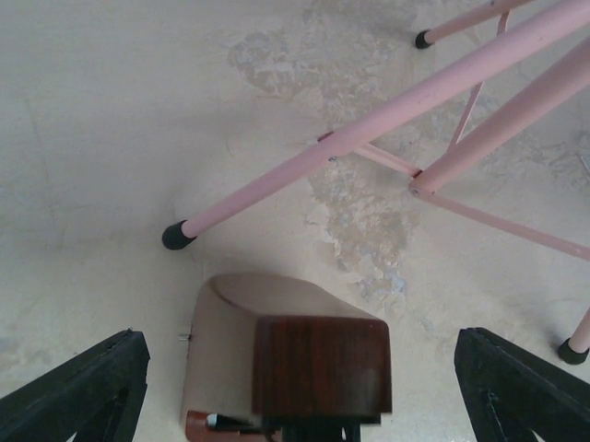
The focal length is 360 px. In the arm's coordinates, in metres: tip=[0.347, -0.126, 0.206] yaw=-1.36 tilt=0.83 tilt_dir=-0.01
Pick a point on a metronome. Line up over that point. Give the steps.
Metronome: at (318, 364)
Where the gripper would land: (301, 349)
Error right in the picture ≈ 0.003 m
Error up in the picture ≈ -0.003 m
Picture right, in the arm's axes = (cos(yaw), sin(yaw)) = (cos(-1.36), sin(-1.36)) = (0.209, -0.978)
Picture up, in the arm's axes = (-sin(yaw), cos(yaw)) = (0.978, 0.209)
Move = error right · picture right + error up · picture up = 0.003 · (0.209, -0.978) + (-0.003) · (0.978, 0.209) = (-0.002, -0.004) m
New position = tip + move = (0.347, -0.126) + (-0.002, -0.004) = (0.345, -0.130) m
Length of the move = √((-0.002)² + (-0.004)²) = 0.004 m
Lined up before the move (within 0.02 m)? 0.004 < 0.02, so yes
